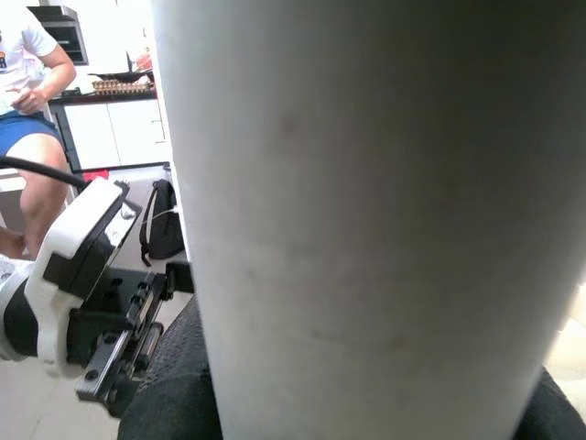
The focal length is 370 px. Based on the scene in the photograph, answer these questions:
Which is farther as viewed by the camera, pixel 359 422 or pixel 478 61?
pixel 359 422

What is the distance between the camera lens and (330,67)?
0.045 m

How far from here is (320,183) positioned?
49mm

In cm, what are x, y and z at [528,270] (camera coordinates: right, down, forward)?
(3.5, 0.8, 5.3)

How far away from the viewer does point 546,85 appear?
4.5 cm

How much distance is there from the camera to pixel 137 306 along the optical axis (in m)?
0.205

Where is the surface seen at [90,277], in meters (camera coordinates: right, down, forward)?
(-0.099, 0.031, 0.181)

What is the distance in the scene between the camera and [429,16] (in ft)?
0.139

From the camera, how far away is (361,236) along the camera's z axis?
0.050 metres

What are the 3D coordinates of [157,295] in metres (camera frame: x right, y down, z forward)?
(-0.080, 0.049, 0.222)

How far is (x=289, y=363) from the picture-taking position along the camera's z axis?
6.2 cm

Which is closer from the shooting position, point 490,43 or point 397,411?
point 490,43

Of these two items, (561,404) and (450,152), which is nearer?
(450,152)

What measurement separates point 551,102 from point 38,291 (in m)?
0.208

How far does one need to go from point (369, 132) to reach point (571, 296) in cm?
4.8

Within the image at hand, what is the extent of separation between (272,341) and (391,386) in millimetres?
21

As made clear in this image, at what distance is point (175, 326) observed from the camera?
0.255 ft

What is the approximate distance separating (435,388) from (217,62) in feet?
0.197

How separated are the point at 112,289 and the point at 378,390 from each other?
7.26 inches

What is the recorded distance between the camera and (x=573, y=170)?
0.162 feet

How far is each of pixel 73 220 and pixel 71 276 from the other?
0.089ft
